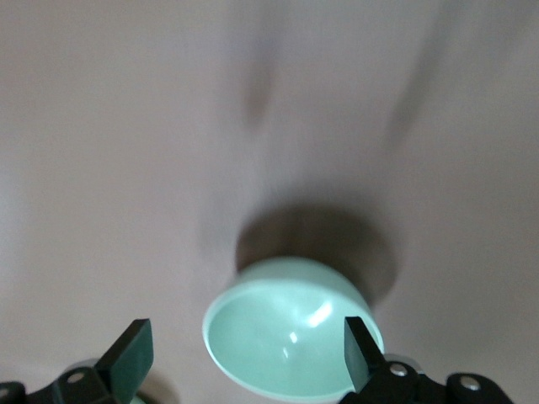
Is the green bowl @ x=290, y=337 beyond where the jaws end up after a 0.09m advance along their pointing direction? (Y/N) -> Y
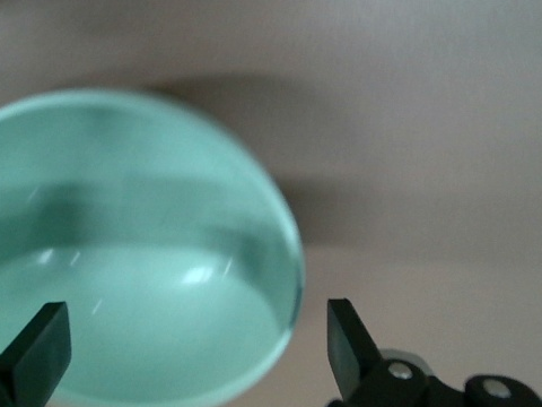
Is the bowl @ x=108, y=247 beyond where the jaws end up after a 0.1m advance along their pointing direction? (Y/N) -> N
